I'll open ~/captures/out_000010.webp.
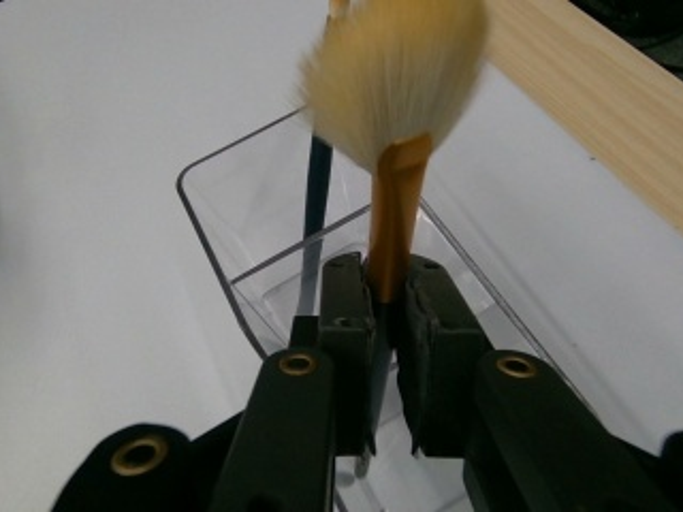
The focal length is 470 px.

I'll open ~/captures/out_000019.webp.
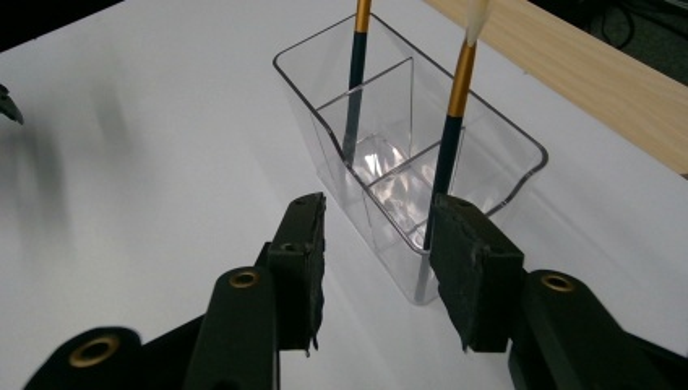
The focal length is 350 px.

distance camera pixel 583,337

5.4 centimetres

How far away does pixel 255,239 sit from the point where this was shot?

24.9 centimetres

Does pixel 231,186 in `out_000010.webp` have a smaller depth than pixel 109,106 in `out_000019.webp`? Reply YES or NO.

YES

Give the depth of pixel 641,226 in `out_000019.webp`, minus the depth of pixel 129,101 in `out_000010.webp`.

-11.3 centimetres

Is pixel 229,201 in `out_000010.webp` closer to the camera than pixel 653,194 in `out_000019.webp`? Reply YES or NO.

YES

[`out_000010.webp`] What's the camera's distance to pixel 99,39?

36.4 centimetres

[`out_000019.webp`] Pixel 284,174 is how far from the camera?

27.4 centimetres

